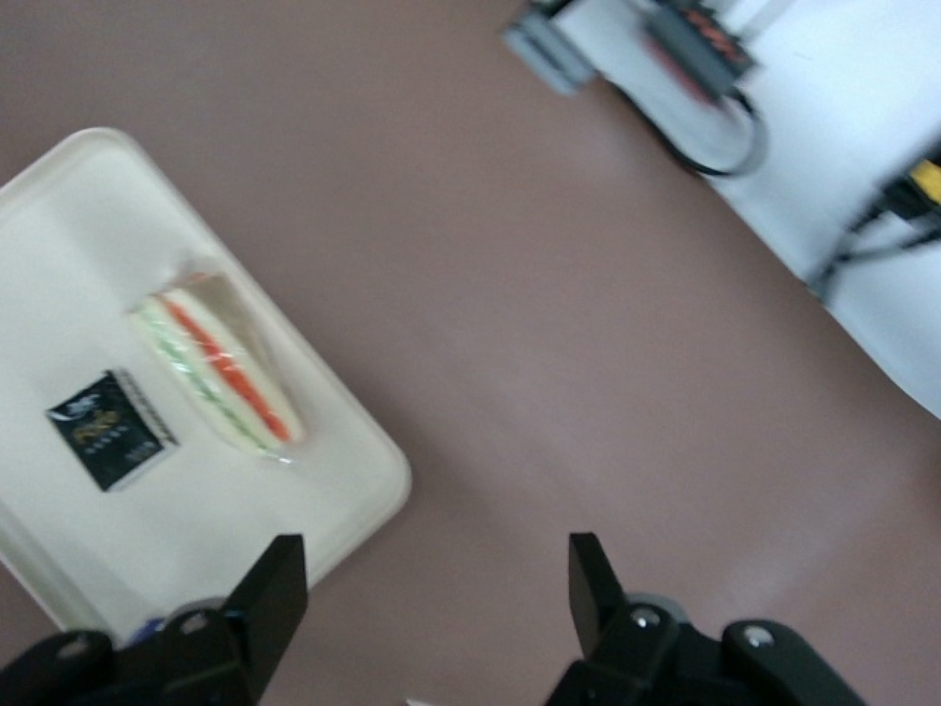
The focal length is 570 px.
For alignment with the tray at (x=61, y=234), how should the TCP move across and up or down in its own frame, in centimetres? 31.4 centimetres to the left / 10.9 centimetres up
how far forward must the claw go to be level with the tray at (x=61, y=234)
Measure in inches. Approximately 11.6 inches
